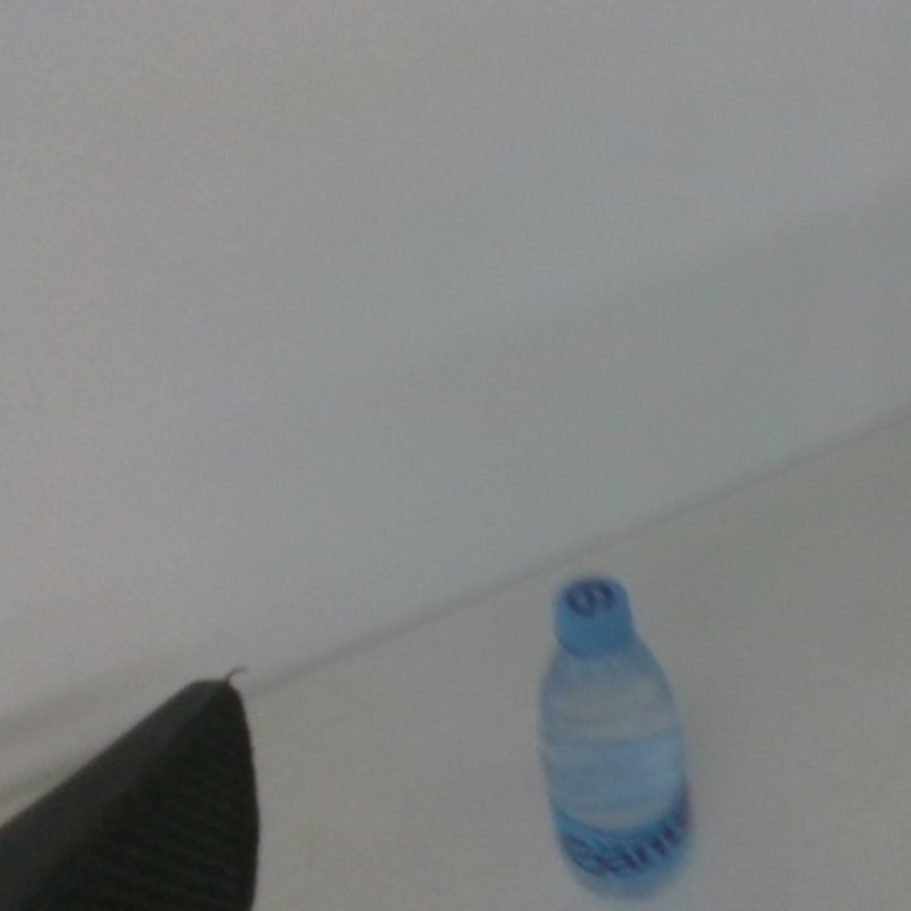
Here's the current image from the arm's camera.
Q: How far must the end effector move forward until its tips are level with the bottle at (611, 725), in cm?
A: 29.8 cm
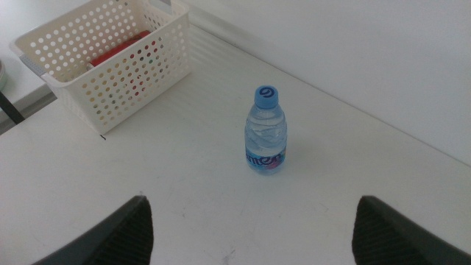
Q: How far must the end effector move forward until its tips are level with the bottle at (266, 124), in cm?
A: 33.2 cm
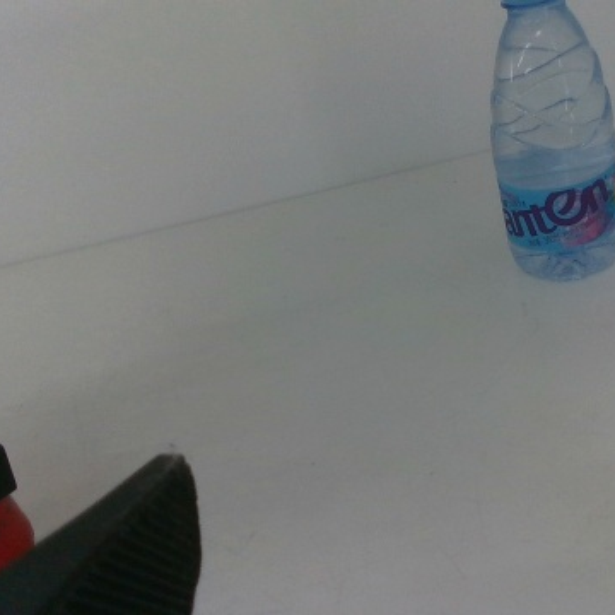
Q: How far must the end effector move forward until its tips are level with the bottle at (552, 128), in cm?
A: 30.0 cm
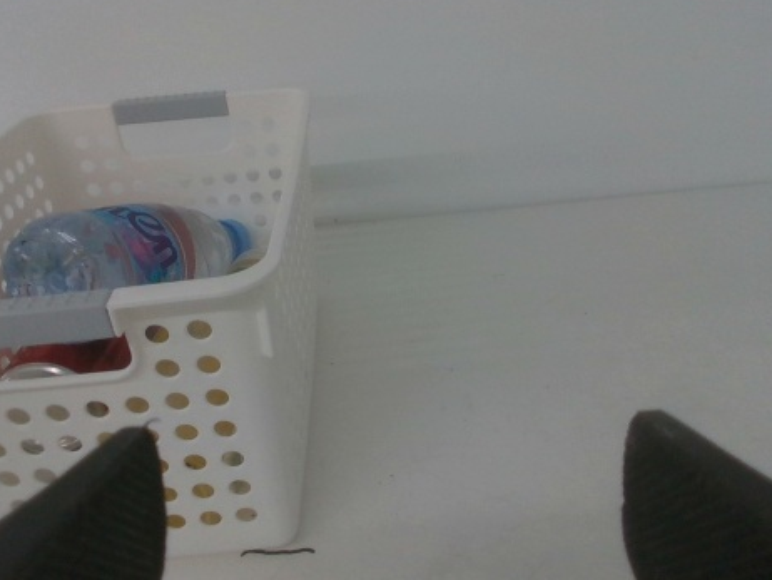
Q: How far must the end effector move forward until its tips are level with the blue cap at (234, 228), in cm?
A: 37.3 cm
